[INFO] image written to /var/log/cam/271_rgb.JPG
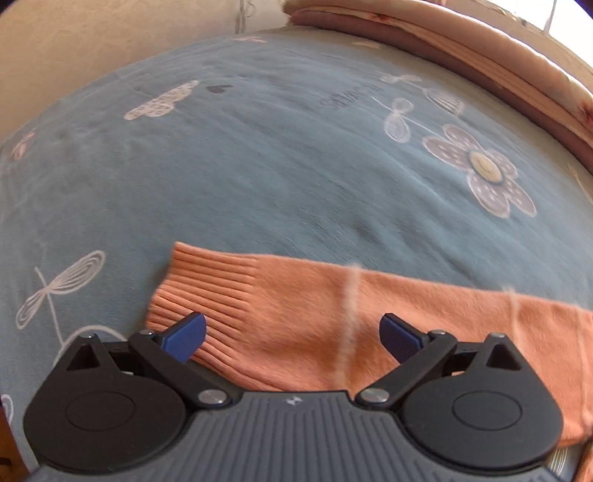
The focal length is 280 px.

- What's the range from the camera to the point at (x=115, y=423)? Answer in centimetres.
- 4.4 centimetres
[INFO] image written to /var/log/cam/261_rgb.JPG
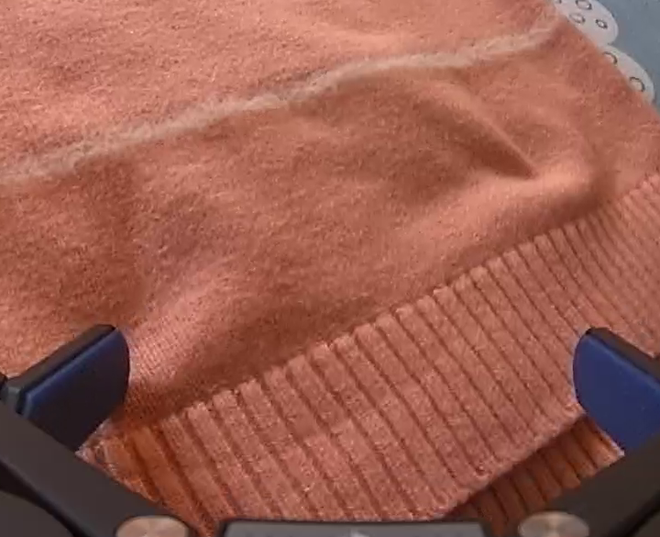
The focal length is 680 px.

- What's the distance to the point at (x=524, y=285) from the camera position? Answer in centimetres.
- 19.6 centimetres
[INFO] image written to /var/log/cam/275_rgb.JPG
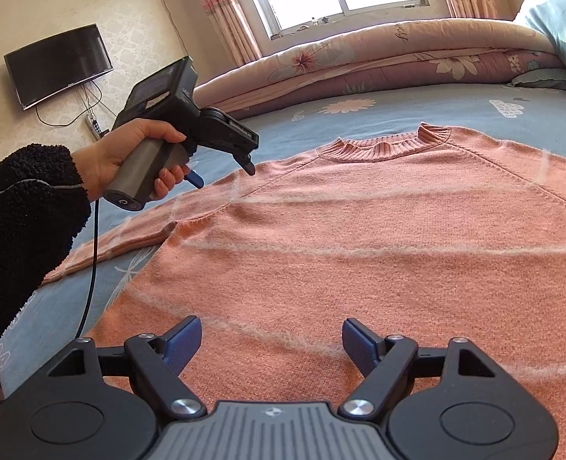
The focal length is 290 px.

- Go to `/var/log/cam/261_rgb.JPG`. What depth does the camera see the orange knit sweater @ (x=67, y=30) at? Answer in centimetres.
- 20.5 centimetres
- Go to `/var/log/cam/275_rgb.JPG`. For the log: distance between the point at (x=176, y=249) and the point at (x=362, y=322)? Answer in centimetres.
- 24.1 centimetres
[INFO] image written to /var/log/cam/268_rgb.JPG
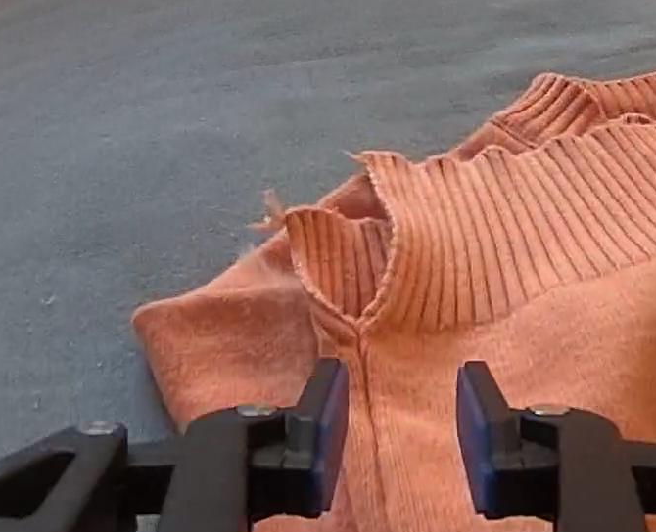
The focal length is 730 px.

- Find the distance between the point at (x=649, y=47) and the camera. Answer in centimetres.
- 35.0 centimetres
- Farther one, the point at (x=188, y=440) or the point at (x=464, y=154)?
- the point at (x=464, y=154)
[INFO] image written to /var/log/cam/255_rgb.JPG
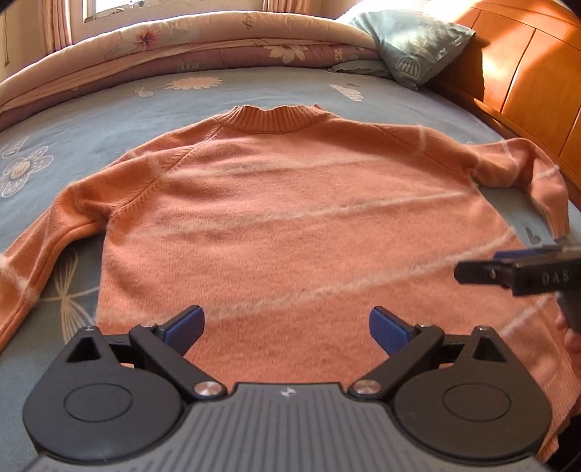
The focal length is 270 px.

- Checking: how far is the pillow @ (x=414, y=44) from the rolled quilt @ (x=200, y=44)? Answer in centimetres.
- 74.0 centimetres
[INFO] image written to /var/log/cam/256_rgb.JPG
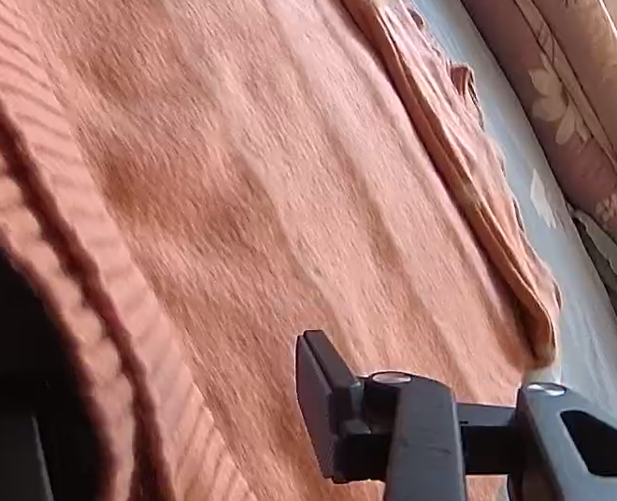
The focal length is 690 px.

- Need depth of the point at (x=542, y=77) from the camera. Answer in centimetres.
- 106.0 centimetres
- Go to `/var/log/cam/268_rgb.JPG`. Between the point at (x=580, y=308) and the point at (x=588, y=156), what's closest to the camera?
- the point at (x=580, y=308)
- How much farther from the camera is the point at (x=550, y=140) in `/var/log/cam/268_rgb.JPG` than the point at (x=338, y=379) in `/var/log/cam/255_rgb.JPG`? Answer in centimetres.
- 12.3 centimetres
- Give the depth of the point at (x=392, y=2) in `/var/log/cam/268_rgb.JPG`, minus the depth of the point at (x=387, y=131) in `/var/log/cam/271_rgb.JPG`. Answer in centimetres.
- 8.9 centimetres
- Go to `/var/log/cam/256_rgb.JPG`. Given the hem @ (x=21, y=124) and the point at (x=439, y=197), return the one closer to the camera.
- the hem @ (x=21, y=124)
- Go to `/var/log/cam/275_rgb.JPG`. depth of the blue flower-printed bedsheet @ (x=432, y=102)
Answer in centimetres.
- 53.5 centimetres
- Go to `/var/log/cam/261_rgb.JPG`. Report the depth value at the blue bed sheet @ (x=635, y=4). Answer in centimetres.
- 32.5 centimetres
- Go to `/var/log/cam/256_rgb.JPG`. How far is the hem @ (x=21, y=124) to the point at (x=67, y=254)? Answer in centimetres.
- 2.0 centimetres
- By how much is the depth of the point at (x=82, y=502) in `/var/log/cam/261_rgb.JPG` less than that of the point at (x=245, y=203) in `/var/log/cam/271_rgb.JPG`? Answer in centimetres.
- 15.2 centimetres
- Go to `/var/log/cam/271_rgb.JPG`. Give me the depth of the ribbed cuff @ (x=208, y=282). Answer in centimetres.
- 17.1 centimetres
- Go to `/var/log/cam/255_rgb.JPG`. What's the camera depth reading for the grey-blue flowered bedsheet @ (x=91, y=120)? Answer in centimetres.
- 42.6 centimetres
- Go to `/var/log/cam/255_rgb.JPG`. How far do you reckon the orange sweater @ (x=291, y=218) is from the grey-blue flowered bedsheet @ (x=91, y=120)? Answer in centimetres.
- 52.4 centimetres
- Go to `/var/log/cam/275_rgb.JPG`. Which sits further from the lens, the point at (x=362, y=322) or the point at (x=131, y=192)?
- the point at (x=131, y=192)
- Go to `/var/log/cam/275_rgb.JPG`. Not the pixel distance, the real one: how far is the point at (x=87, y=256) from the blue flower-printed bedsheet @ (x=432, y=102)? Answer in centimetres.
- 74.2 centimetres
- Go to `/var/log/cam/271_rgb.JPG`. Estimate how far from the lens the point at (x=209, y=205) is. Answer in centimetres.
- 21.9 centimetres
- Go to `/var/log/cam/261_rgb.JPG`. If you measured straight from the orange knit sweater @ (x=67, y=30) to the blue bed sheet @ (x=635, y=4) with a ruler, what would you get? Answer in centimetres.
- 28.9 centimetres
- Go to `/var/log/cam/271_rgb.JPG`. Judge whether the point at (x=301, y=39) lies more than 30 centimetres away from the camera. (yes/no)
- yes
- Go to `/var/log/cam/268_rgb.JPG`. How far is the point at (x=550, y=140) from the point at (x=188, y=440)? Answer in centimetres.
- 22.1 centimetres
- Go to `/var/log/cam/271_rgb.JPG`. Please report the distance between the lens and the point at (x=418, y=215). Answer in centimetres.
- 22.5 centimetres
